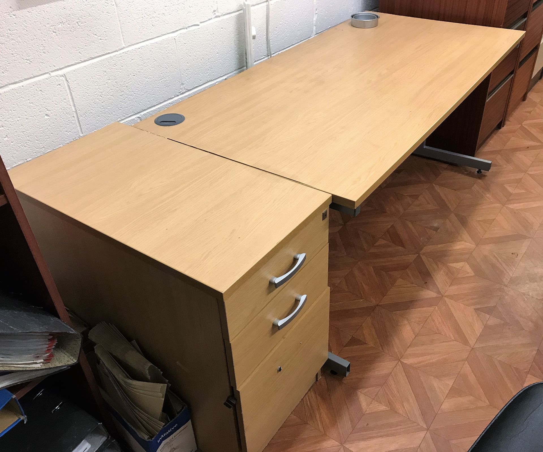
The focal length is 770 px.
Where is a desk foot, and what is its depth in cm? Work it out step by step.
Location: (452, 158)
Edge pixels: (415, 149), (489, 166)
Span in the image = sqrt((489 - 415)^2 + (166 - 149)^2) = 76 px
Physical span ≈ 41.8 cm
Distance = focal length * physical span / span in the image = 770 * 41.8 / 76 = 423.5 cm
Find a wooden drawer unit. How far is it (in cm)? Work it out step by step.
Location: (278, 310)
Edge pixels: (232, 385), (327, 244)
Span in the image = sqrt((327 - 232)^2 + (385 - 244)^2) = 170 px
Physical span ≈ 53.3 cm
Distance = focal length * physical span / span in the image = 770 * 53.3 / 170 = 241.4 cm
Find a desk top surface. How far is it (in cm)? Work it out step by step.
Location: (341, 100)
Edge pixels: (135, 125), (521, 38)
Span in the image = sqrt((521 - 135)^2 + (125 - 38)^2) = 396 px
Physical span ≈ 150.5 cm
Distance = focal length * physical span / span in the image = 770 * 150.5 / 396 = 292.6 cm
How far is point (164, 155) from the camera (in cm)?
264.6
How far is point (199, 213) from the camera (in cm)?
236.0
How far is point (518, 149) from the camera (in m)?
4.330
